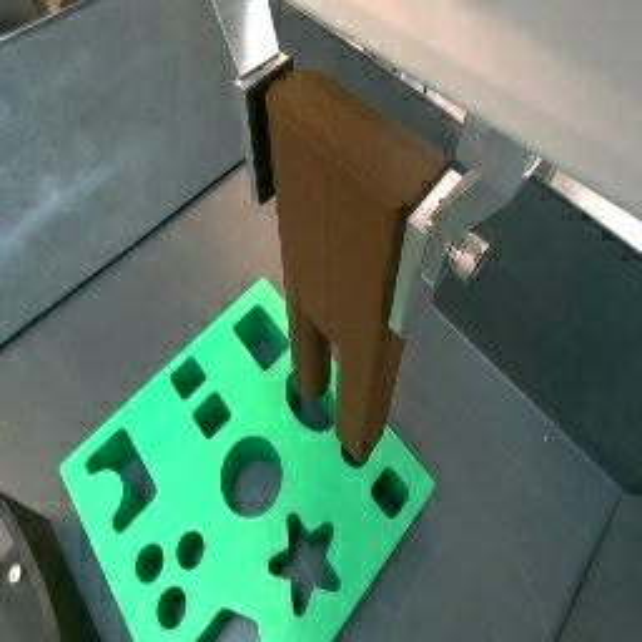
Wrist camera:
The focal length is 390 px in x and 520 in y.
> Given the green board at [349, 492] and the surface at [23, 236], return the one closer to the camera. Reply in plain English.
The green board at [349, 492].
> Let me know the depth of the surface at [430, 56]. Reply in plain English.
Its depth is about 2.9 in.
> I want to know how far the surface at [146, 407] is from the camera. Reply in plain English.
About 14.0 in.
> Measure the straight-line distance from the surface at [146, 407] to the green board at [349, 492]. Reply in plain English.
Around 7.5 in.
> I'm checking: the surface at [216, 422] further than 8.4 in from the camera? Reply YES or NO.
YES
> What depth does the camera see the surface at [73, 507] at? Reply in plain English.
Depth: 14.3 in.
